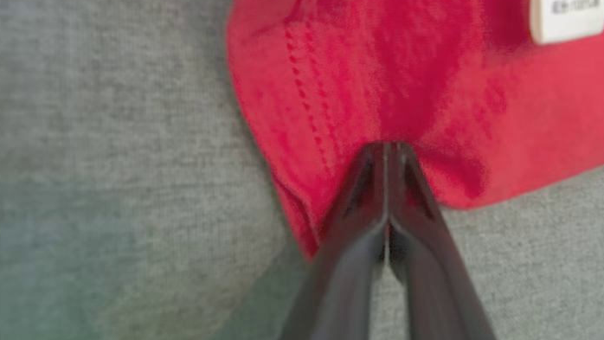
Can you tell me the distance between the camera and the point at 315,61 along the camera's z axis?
8.4 cm

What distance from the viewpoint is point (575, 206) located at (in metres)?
0.118

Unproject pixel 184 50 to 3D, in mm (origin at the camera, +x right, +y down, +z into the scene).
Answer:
(-19, -20, 72)

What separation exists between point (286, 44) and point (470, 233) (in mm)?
63

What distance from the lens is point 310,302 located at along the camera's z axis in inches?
2.63

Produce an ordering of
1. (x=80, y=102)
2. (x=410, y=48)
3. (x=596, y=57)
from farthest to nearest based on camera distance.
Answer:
1. (x=596, y=57)
2. (x=410, y=48)
3. (x=80, y=102)

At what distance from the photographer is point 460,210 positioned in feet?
0.330

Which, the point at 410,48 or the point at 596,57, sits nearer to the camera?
the point at 410,48

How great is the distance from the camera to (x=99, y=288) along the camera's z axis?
0.070m

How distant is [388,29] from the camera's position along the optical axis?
0.091 meters

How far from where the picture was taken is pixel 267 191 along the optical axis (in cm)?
7.9

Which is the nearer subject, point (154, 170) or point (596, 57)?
point (154, 170)

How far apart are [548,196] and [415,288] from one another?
0.068m

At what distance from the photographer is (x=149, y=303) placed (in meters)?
0.073

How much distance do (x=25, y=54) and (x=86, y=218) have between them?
0.082ft

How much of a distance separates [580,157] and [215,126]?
10.2cm

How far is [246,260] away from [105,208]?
24mm

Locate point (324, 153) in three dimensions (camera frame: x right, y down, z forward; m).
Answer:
(0.005, -0.003, 0.085)

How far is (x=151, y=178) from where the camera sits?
0.071m

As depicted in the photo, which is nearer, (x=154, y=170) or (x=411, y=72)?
(x=154, y=170)

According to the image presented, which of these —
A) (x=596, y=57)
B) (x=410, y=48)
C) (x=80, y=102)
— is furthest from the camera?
(x=596, y=57)

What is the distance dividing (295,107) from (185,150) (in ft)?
0.072

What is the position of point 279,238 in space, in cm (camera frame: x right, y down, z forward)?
(-0.4, 1.3, 8.1)
